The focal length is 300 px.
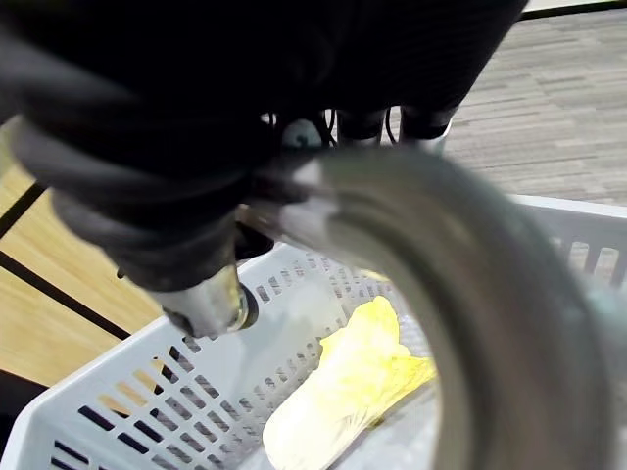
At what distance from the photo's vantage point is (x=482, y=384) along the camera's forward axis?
7.4cm

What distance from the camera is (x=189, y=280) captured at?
71mm

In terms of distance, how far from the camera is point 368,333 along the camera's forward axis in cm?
27.5

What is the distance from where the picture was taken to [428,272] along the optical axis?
7.1 cm

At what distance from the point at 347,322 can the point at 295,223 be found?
9.15 inches

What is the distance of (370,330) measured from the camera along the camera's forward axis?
0.276m

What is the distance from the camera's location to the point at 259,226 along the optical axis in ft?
0.273

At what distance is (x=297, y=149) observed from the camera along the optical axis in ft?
0.241

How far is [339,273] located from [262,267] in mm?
70

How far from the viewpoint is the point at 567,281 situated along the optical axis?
0.258 feet

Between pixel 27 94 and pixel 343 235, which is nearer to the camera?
pixel 27 94

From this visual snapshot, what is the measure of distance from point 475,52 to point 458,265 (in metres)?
0.046

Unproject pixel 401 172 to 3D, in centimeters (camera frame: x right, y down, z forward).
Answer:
(2.1, -1.6, 6.6)

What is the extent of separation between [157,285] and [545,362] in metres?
0.092

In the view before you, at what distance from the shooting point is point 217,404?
0.264m

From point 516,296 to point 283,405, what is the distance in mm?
243

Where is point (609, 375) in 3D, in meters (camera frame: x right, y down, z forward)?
(0.074, 0.031, 0.070)

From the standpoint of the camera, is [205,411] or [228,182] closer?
[228,182]

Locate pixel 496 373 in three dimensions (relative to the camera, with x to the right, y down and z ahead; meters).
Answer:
(0.046, 0.031, 0.071)

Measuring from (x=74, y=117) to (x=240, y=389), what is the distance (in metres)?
0.273

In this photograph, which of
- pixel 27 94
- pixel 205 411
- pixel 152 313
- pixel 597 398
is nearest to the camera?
pixel 27 94

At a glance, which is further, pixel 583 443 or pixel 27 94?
pixel 583 443

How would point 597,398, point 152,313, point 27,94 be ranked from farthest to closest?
point 152,313 → point 597,398 → point 27,94
